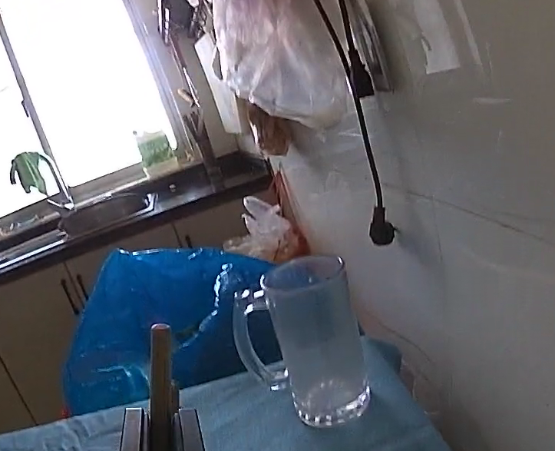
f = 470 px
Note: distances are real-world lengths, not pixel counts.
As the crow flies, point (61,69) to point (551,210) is 200.4 cm.
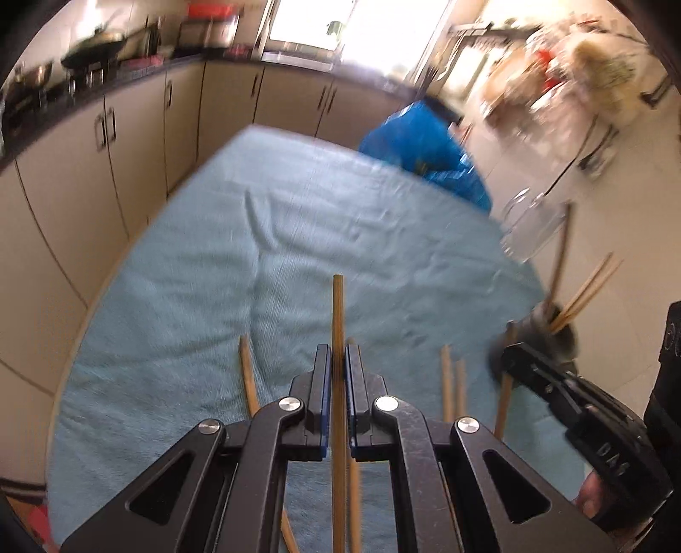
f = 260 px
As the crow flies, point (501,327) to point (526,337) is 10.6 cm.
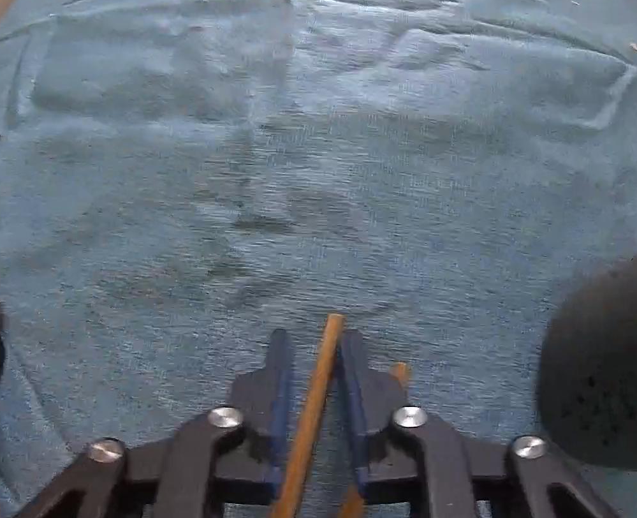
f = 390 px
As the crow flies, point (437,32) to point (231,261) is 16.1 cm.
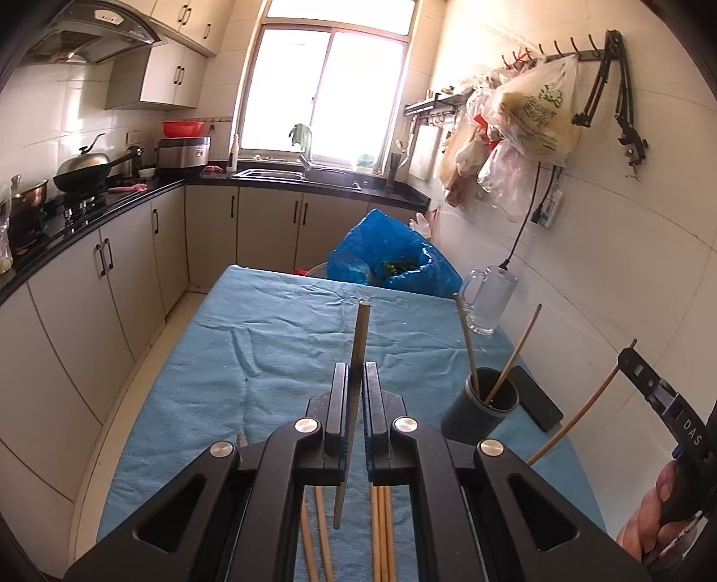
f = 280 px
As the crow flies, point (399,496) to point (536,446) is 26.8 cm.
